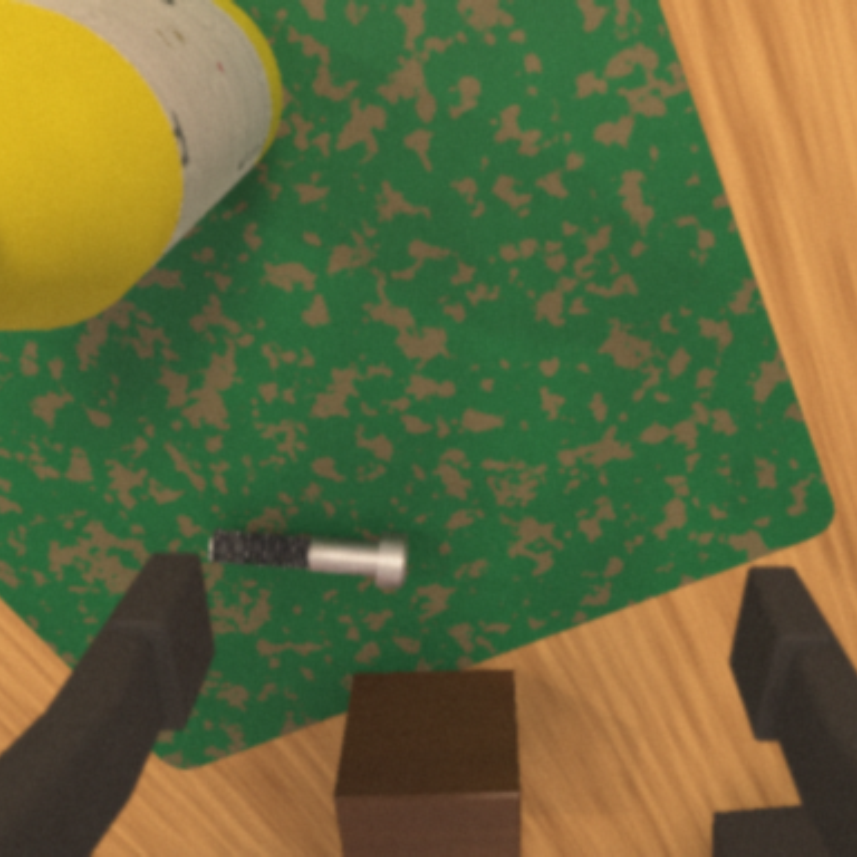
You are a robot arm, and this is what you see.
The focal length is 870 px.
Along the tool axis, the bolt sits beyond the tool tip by 0.13 m.
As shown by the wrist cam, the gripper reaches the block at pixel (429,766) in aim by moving down.
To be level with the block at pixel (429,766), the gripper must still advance 0.10 m.
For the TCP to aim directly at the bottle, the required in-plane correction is 0.06 m to the left and 0.06 m up.
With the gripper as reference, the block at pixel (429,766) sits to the left.
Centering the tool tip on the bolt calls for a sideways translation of 0.06 m to the left.
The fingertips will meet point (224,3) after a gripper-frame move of 0.06 m to the left, 0.08 m up and 0.13 m forward.
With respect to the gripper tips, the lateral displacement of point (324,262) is 0.05 m to the left.
